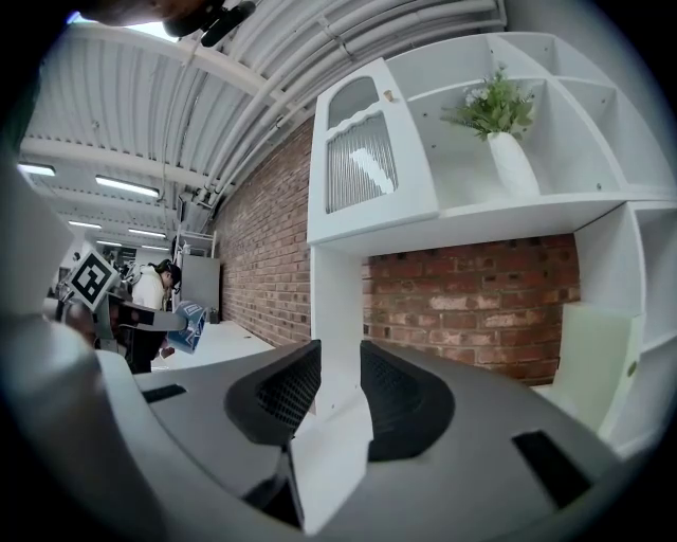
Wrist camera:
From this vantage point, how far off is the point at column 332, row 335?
43.1 cm
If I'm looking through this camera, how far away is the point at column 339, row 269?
48.0 cm
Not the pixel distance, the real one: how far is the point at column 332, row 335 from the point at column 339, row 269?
19.3 cm
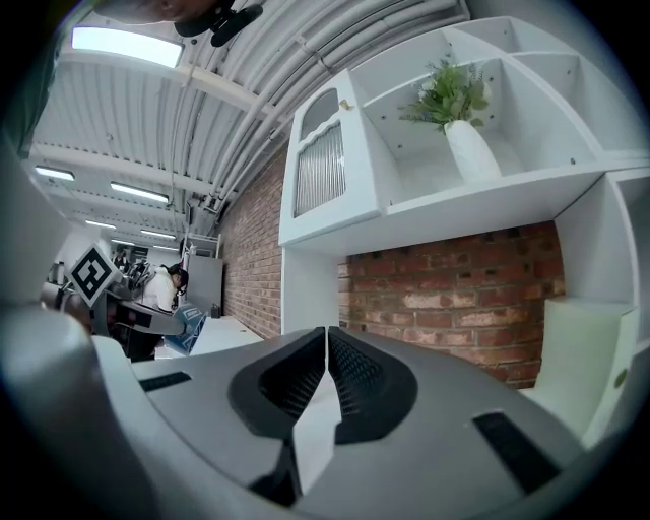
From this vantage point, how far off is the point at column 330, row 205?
30.8 cm
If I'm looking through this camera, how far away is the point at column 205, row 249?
301.1 cm
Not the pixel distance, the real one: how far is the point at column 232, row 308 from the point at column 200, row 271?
75.7 cm
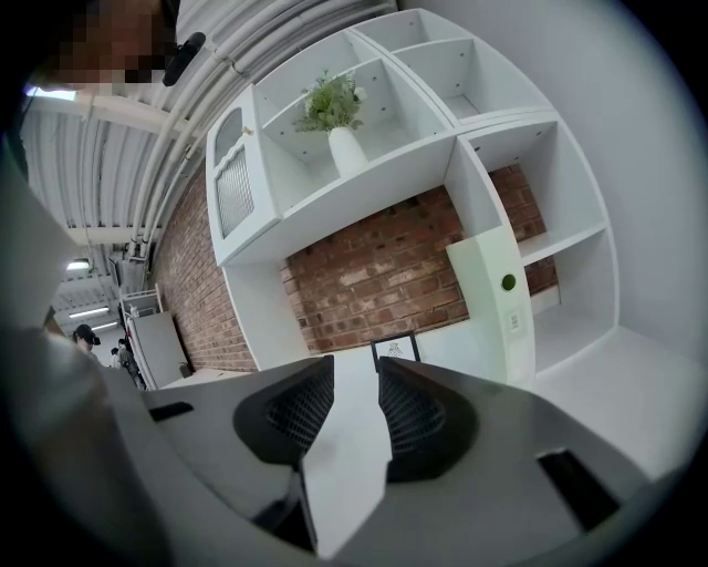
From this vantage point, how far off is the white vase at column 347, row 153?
34.7 cm
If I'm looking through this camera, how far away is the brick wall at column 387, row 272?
61.4 cm
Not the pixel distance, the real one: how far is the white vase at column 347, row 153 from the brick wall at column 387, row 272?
41.1 cm
